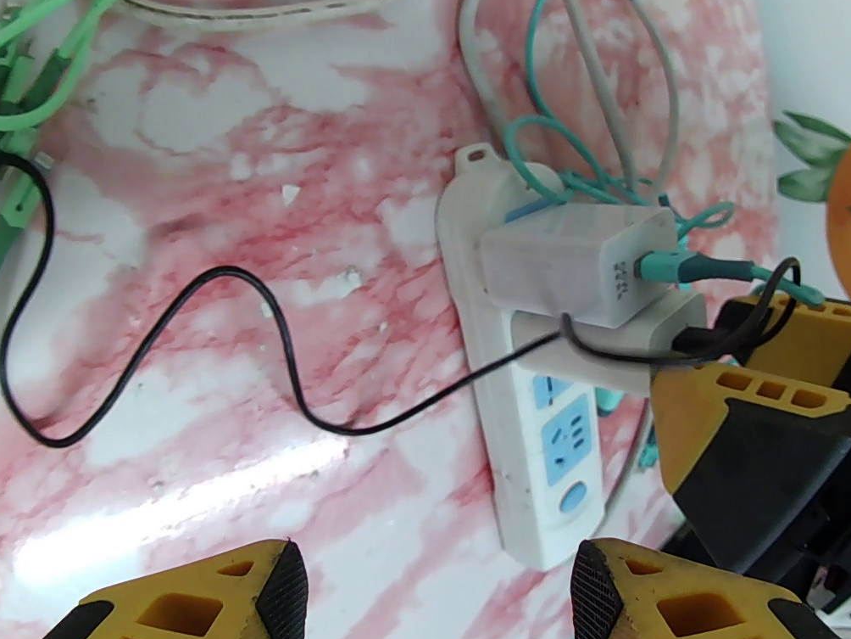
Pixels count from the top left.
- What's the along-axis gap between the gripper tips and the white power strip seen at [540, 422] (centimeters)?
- ~11.5 cm
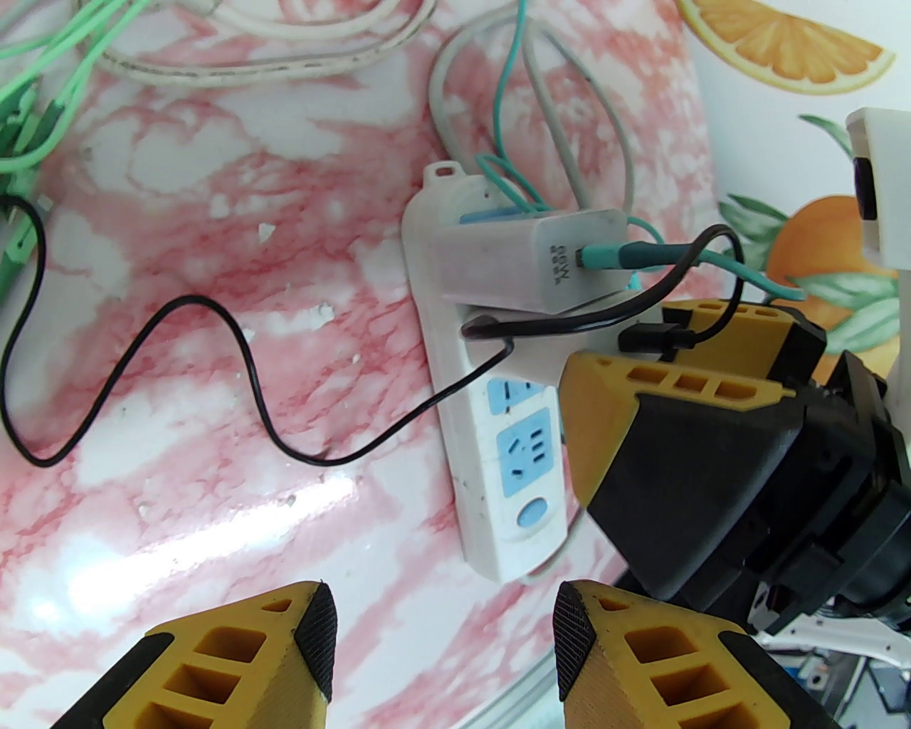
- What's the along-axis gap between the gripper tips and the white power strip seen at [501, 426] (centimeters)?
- ~10.6 cm
